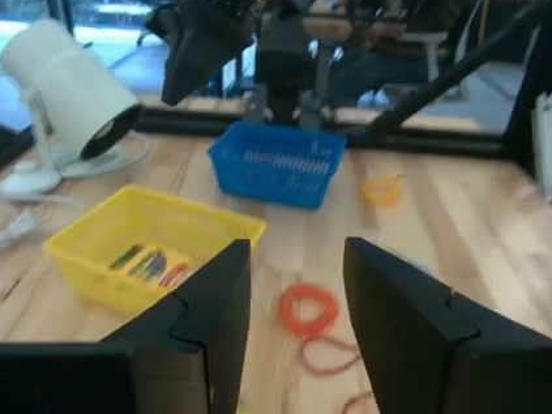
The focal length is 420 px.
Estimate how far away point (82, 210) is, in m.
0.474
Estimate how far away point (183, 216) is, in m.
0.403
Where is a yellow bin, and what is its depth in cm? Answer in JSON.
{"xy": [149, 218], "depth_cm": 41.9}
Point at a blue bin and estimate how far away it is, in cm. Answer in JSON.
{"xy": [256, 165], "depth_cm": 48.6}
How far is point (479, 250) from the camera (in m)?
0.449
